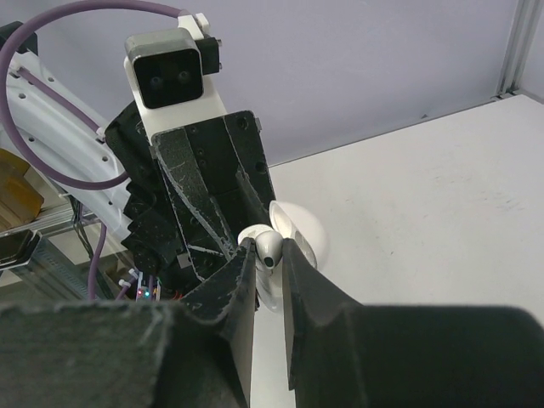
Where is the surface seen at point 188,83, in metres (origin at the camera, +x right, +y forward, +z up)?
(-0.056, 0.216, 0.080)

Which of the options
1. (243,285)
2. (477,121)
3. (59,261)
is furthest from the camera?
(59,261)

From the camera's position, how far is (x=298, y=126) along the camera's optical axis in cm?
74.6

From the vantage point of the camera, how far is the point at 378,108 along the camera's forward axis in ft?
2.467

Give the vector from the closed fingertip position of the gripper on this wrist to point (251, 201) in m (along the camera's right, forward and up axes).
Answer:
(-0.012, 0.052, 0.021)

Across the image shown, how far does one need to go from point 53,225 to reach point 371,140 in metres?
0.709

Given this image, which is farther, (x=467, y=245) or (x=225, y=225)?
(x=467, y=245)

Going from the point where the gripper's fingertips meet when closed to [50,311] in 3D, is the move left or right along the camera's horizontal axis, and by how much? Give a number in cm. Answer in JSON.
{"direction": "left", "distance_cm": 2.2}

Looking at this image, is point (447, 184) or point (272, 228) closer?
point (272, 228)

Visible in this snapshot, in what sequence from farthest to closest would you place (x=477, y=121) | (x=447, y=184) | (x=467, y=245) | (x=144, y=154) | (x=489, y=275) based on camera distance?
(x=477, y=121), (x=447, y=184), (x=467, y=245), (x=489, y=275), (x=144, y=154)

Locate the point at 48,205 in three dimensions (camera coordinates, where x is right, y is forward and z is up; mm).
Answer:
(-532, 777, 3)

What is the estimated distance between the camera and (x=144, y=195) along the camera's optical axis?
33.4 centimetres

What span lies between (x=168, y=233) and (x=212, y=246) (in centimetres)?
17.7

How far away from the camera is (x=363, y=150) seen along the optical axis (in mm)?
669

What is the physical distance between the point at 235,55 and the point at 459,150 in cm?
45.5

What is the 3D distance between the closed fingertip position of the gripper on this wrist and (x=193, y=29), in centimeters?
16.6

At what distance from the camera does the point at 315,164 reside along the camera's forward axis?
671 mm

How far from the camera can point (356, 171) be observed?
2.060 feet

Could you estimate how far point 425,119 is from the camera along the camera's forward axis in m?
0.786

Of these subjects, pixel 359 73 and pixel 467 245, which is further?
pixel 359 73

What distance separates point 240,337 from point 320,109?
27.81 inches

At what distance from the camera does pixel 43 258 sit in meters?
0.817

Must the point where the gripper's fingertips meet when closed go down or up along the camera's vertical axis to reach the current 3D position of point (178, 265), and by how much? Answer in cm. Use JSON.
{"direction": "down", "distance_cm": 6.6}

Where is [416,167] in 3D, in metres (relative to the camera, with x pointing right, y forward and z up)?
(0.260, 0.600, 0.070)

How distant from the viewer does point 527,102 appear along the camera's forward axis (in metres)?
0.664

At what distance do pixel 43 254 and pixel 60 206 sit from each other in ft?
0.477

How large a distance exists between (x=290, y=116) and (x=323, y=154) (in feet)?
0.388
